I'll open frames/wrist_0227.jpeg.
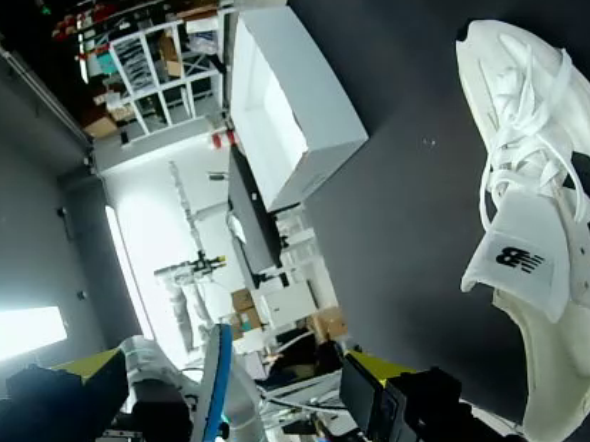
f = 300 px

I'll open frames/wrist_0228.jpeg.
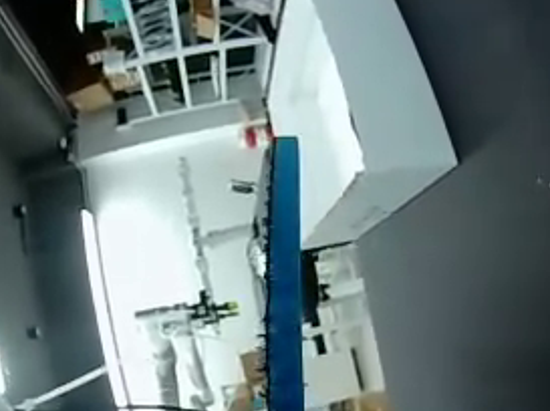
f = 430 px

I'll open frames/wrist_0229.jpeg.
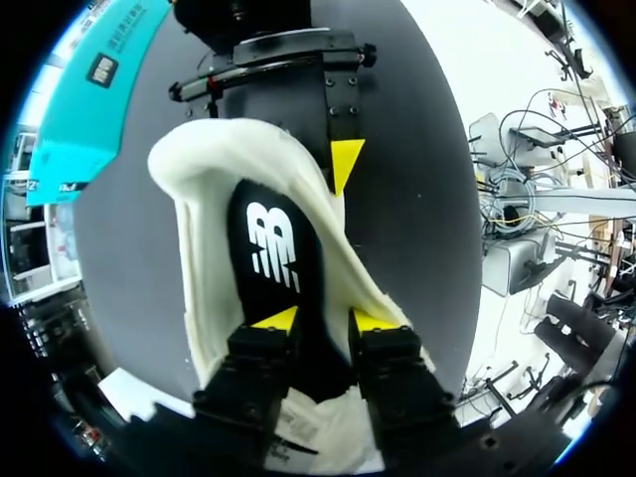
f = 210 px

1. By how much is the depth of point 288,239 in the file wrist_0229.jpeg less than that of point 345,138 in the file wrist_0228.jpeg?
0.57 m
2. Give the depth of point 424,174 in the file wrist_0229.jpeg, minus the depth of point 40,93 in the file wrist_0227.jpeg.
-2.51 m
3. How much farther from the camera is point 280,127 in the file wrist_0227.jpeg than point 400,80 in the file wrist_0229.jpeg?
0.61 m
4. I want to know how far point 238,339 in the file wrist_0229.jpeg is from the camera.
0.07 m
